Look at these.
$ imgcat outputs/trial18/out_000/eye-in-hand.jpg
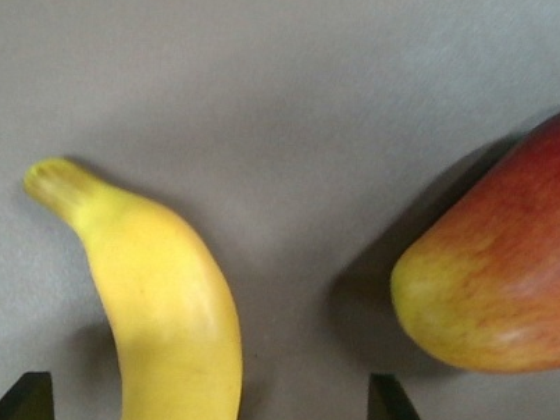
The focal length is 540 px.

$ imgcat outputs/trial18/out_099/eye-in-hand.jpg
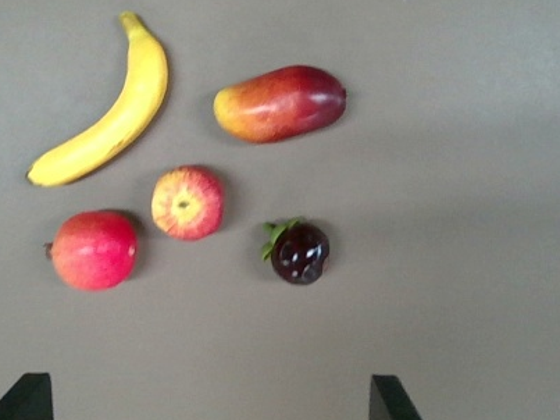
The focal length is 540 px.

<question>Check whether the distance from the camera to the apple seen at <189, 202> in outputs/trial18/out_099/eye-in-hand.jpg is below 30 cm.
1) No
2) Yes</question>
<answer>1</answer>
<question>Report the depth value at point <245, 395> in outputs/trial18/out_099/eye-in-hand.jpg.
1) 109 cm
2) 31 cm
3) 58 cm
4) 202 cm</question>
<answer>3</answer>
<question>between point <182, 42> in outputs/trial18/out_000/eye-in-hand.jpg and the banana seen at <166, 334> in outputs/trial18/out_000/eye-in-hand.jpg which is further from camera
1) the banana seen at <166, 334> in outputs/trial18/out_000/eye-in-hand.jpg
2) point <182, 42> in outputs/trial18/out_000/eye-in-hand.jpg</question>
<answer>2</answer>
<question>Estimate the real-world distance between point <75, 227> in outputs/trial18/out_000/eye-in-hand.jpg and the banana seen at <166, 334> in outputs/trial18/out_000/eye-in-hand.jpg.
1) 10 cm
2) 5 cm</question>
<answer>2</answer>
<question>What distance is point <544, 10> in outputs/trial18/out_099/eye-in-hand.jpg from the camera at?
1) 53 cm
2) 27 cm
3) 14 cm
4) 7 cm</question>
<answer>1</answer>
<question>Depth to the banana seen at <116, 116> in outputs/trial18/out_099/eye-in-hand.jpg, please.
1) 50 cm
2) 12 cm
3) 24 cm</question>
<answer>1</answer>
